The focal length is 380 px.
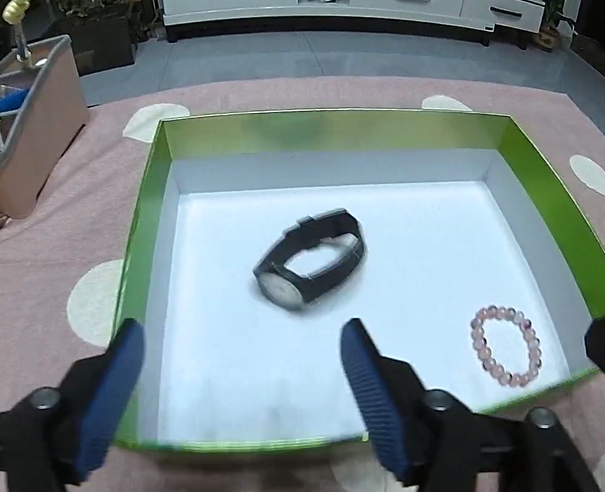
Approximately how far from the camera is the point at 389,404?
0.082 metres

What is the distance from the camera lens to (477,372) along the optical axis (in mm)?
213

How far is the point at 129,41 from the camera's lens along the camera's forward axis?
1.285 m

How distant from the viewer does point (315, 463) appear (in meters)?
0.180

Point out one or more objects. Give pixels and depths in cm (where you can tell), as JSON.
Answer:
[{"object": "black wristwatch", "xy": [307, 262]}, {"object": "green-walled box", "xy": [148, 180], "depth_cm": 20.1}, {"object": "pink bead bracelet", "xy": [507, 345]}, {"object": "pink organizer bin", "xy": [22, 143], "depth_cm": 24.7}]

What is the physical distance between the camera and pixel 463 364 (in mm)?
216

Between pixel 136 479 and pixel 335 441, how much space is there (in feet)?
0.394

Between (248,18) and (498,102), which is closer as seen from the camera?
(498,102)

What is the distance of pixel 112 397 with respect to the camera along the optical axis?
81mm

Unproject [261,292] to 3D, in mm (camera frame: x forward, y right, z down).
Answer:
(242, -26, 30)

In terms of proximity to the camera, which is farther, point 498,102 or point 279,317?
point 498,102

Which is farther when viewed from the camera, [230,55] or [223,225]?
[230,55]

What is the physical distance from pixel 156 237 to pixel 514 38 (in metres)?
2.451

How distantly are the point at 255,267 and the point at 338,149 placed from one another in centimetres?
10.9

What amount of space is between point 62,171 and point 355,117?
0.270 metres

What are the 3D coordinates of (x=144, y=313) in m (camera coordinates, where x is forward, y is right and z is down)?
(0.181, -0.080, 0.035)

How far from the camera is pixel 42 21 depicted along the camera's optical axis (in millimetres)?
1977

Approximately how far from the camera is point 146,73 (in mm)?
1310
